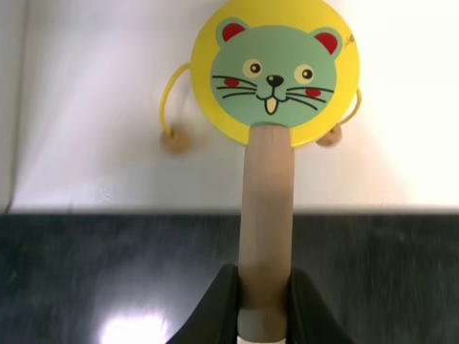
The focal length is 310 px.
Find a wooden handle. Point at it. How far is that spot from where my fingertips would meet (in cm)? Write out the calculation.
Where the fingertips would meet: pixel (264, 271), depth ≈ 9.9 cm
Wooden handle: pixel (266, 230), depth ≈ 8.5 cm
Forward = object depth - fingertip depth = 8.5 - 9.9 = -1.4 cm
Right of the fingertips ≈ 0.1 cm
Down from the fingertips ≈ -1.5 cm
Total distance = √(forward² + right² + down²) = √((-1.4)² + 0.1² + (-1.5)²) = 2.1 cm
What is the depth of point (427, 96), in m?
0.16
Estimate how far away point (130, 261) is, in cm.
20.2
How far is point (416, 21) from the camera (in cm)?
16.0
